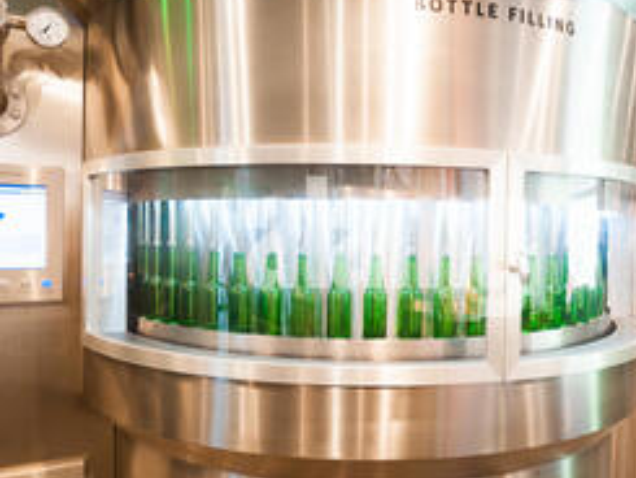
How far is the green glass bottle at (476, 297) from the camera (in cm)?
161.1
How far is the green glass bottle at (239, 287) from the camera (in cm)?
160.4
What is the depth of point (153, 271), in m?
1.757
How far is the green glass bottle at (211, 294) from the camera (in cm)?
161.6
